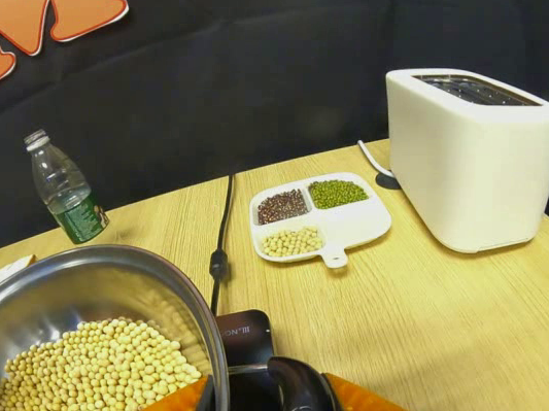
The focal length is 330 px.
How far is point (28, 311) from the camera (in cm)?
21.0
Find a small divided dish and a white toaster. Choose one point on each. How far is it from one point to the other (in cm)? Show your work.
Small divided dish: pixel (350, 223), depth ≈ 33.7 cm
White toaster: pixel (474, 130), depth ≈ 18.9 cm
Difference across the image ≈ 9.1 cm
Depth difference = 33.7 - 18.9 = 14.8 cm
Straight-line distance = √(difference across the image² + depth difference²) = √(9.1² + 14.8²) = 17.4 cm
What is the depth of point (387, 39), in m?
0.450
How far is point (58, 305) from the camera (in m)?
0.219
